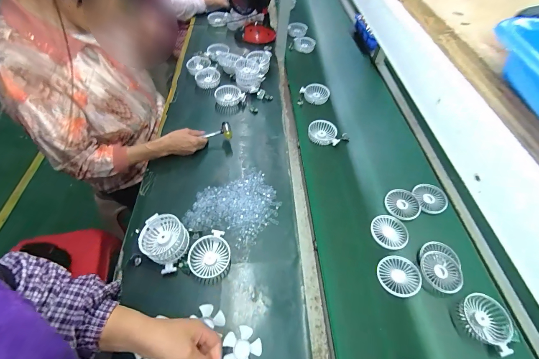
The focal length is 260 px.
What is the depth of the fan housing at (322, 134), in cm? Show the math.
Opposite edges: (307, 132), (338, 132)
True size ≈ 10.0 cm
Size in the image = 338 - 307 = 31 px
Depth = focal length * true size / size in the image = 260 * 10.0 / 31 = 83.9 cm
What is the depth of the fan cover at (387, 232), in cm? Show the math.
Opposite edges: (370, 232), (408, 232)
True size ≈ 9.5 cm
Size in the image = 408 - 370 = 38 px
Depth = focal length * true size / size in the image = 260 * 9.5 / 38 = 65.0 cm
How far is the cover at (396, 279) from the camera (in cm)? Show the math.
Opposite edges: (377, 276), (421, 276)
True size ≈ 10.0 cm
Size in the image = 421 - 377 = 44 px
Depth = focal length * true size / size in the image = 260 * 10.0 / 44 = 59.1 cm
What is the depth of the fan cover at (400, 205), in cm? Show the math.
Opposite edges: (384, 205), (420, 205)
True size ≈ 9.7 cm
Size in the image = 420 - 384 = 36 px
Depth = focal length * true size / size in the image = 260 * 9.7 / 36 = 70.1 cm
